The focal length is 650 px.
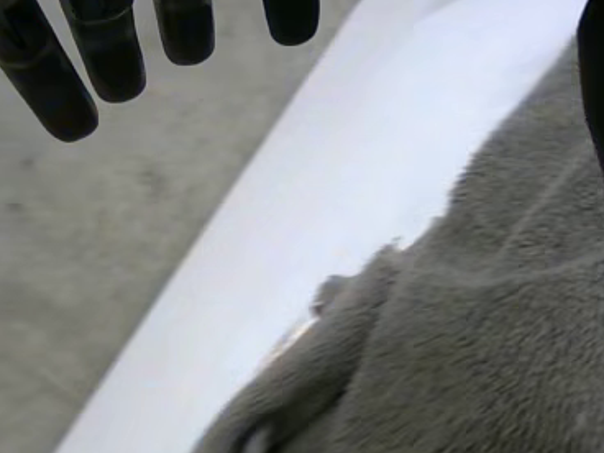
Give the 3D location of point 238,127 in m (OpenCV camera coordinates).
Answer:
(-0.069, -0.108, 0.722)

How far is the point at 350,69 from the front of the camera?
697 millimetres

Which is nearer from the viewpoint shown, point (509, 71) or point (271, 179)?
point (509, 71)

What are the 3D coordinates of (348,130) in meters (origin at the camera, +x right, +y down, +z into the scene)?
(0.042, -0.084, 0.582)

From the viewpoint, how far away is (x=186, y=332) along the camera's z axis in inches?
20.67

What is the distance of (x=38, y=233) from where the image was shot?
558mm

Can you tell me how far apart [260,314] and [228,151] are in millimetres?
283

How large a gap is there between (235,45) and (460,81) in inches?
12.66

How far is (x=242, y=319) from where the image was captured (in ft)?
1.573

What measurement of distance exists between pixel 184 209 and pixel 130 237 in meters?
0.068

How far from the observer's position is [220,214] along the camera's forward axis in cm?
65.7

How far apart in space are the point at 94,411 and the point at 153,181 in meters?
0.230

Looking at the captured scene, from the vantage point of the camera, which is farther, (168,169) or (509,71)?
(168,169)

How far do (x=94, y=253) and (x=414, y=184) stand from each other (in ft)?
1.002

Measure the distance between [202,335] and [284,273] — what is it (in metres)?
0.084

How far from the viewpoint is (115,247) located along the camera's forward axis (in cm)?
60.3

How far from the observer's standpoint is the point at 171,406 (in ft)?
1.496

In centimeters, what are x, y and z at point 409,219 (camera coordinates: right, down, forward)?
(7.1, -0.4, 42.5)

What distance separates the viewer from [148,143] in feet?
2.113

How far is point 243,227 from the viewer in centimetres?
59.2
